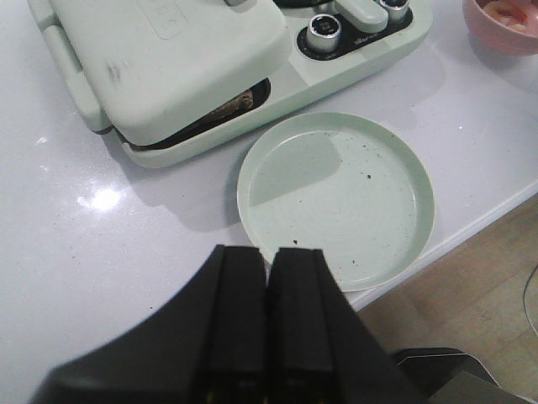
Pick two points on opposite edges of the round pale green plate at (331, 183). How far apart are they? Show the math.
Actual size ≈ 18.5 cm
Edge pixels: (243, 161), (429, 233)
Apparent size = √((429 - 243)² + (233 - 161)²) = 199 px
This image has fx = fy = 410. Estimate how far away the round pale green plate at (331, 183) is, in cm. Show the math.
Depth = focal length · actual size / apparent size = 410 · 18.5 / 199 = 38.1 cm
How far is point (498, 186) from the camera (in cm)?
41.7
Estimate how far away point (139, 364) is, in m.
0.07
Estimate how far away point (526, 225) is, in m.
1.27
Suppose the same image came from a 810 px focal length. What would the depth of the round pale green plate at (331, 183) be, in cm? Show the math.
Depth = focal length · actual size / apparent size = 810 · 18.5 / 199 = 75.3 cm
